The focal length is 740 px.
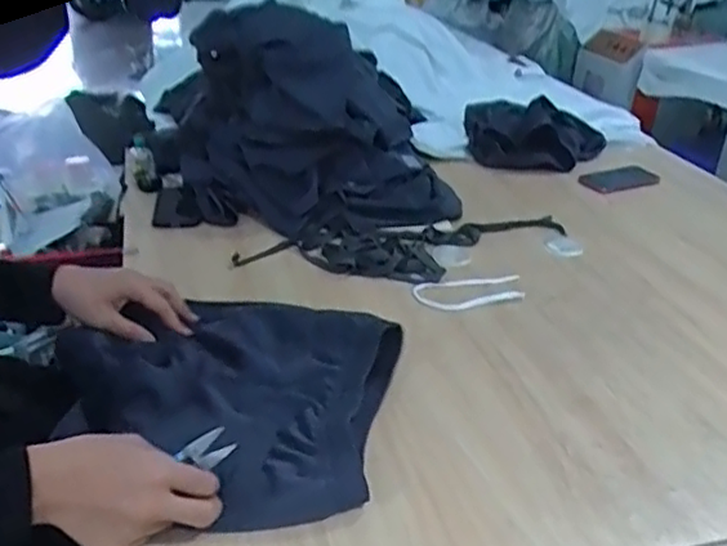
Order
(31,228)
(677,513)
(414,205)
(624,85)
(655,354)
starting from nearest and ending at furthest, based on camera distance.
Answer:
1. (677,513)
2. (655,354)
3. (414,205)
4. (31,228)
5. (624,85)

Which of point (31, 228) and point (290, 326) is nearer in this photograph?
point (290, 326)

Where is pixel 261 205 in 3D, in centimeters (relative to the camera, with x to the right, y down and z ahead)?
(-16.4, -10.8, 118.1)

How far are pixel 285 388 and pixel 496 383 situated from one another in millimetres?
240

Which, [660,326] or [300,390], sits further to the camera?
[660,326]

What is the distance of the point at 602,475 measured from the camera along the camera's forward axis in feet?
2.429

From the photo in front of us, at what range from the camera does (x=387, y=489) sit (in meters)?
0.698

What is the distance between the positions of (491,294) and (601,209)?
0.412 meters

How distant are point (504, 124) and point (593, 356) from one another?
2.551 feet

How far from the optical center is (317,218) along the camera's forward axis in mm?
1151

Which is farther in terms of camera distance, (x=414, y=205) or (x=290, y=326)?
(x=414, y=205)

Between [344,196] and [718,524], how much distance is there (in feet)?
2.271

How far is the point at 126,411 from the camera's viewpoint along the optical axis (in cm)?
79.7

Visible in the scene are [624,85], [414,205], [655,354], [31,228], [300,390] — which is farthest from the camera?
[624,85]

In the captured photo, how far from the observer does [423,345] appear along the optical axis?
88.5 centimetres

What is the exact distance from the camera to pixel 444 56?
176.9cm

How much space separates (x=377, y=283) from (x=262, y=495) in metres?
0.430

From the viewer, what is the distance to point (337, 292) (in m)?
1.027

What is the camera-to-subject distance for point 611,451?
0.774m

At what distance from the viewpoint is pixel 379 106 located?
3.964ft

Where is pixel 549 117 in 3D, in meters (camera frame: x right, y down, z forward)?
(0.376, -0.314, 1.493)

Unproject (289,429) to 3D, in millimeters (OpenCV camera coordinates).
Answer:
(-75, 159, 752)

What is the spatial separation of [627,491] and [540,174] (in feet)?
2.699
